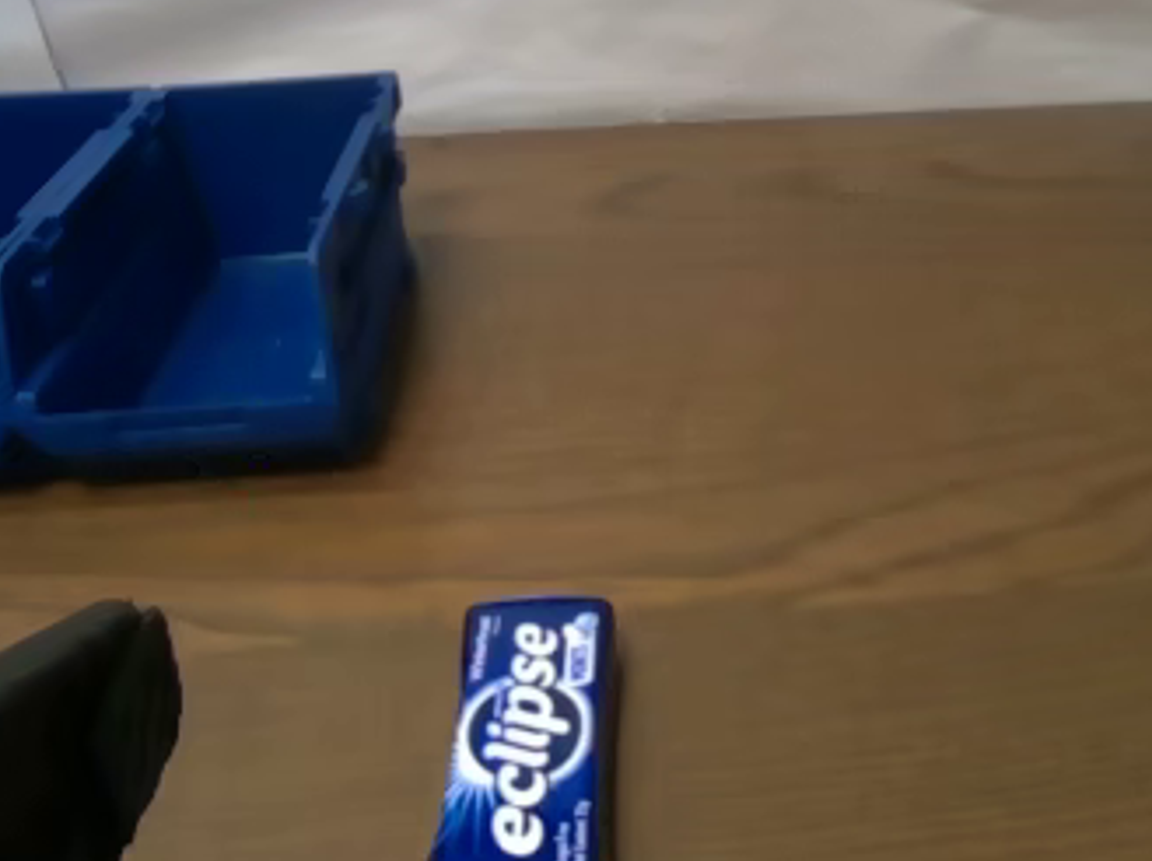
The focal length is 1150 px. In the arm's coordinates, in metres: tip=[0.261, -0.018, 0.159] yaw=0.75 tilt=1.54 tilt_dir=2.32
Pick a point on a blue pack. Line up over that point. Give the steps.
Blue pack: at (526, 817)
Where the gripper would land: below the picture
Offset right in the picture ≈ -0.046 m
Offset up in the picture ≈ 0.078 m
Picture right, in the arm's axes = (cos(yaw), sin(yaw)) = (cos(0.75), sin(0.75)) = (0.732, 0.682)
Picture up, in the arm's axes = (-sin(yaw), cos(yaw)) = (-0.682, 0.732)
Move = offset right × picture right + offset up × picture up = -0.046 × (0.732, 0.682) + 0.078 × (-0.682, 0.732) = (-0.087, 0.026) m
Target = tip + move = (0.261, -0.018) + (-0.087, 0.026) = (0.174, 0.008) m
Length of the move = √((-0.087)² + 0.026²) = 0.091 m
Lined up before the move (within 0.02 m)? 0.091 ≥ 0.02, so no
